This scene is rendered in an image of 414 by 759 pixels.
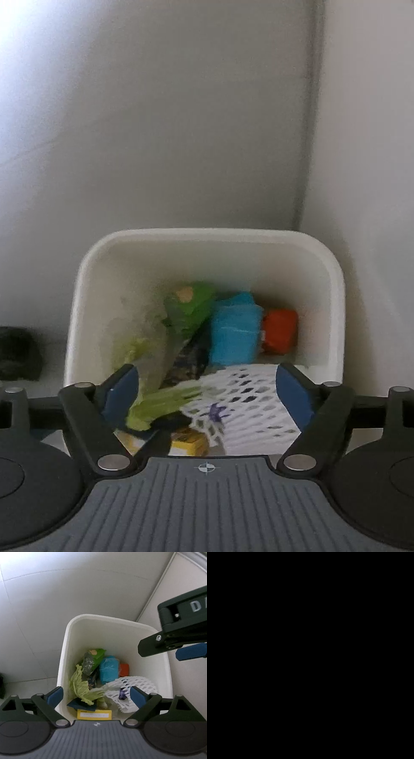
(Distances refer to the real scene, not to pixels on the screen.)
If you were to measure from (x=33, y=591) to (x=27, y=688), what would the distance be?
0.510 m

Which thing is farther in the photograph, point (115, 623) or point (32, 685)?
point (32, 685)

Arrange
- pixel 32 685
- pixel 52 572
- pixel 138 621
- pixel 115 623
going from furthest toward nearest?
pixel 32 685
pixel 138 621
pixel 115 623
pixel 52 572

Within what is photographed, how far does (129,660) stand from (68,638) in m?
0.208

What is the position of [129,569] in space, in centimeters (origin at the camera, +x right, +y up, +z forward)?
(5.5, 17.5, 18.8)

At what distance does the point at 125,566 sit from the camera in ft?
0.590

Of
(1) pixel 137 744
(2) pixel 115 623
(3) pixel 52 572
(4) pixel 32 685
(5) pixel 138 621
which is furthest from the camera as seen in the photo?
(4) pixel 32 685

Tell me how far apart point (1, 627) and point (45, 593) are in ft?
0.492

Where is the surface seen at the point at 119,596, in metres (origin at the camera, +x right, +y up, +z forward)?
(0.039, 0.139, 0.252)

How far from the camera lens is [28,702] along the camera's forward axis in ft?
0.220

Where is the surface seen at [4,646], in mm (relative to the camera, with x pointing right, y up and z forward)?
(-294, 32, 261)

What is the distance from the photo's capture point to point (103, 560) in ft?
0.531

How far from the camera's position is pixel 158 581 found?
22.3 centimetres

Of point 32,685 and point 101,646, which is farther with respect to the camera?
point 32,685

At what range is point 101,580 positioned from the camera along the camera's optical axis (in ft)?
0.663

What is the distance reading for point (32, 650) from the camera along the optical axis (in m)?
0.325

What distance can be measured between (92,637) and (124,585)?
0.463 ft

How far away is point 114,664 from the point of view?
0.314 meters

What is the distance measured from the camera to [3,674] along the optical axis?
38.0cm

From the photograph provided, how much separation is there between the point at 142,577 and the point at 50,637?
0.282 m

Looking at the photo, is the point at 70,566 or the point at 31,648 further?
the point at 31,648

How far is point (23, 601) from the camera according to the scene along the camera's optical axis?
0.181 meters

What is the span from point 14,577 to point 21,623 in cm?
12.5
